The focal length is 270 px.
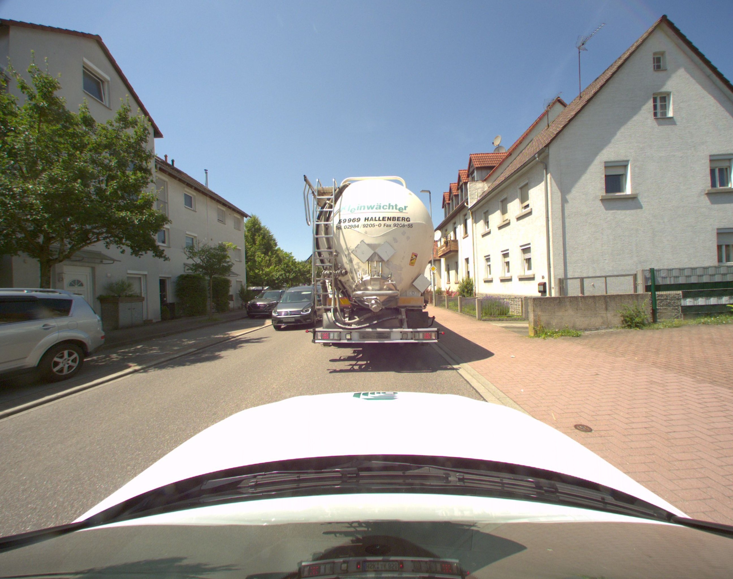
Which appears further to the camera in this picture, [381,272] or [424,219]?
[424,219]

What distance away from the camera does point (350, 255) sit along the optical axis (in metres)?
5.25

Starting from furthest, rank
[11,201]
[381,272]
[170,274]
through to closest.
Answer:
[170,274]
[11,201]
[381,272]

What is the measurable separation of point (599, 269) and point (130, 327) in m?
19.4

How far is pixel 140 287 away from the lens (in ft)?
43.4

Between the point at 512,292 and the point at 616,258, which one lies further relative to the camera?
the point at 512,292

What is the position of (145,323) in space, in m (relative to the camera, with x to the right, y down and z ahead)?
(-10.69, 1.66, 12.95)

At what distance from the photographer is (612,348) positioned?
5.54 metres

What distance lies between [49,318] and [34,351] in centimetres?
57

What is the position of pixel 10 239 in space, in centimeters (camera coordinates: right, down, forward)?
(-859, -115, 652)

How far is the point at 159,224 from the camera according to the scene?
7730 millimetres

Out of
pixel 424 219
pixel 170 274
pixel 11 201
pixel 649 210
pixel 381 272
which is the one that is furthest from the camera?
pixel 170 274

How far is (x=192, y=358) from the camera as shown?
687 cm

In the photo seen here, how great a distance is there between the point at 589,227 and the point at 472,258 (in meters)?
9.24

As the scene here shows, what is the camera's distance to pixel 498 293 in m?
16.2

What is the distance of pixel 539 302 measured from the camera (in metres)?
7.43

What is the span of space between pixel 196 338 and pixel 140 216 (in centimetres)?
425

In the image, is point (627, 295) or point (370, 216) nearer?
point (370, 216)

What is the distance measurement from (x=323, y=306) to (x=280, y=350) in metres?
2.41

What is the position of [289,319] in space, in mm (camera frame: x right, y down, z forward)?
(-3398, 1274, 11374)

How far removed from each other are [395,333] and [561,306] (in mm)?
5188

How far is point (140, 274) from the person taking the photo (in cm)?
1321

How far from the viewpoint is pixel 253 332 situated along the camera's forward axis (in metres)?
11.2
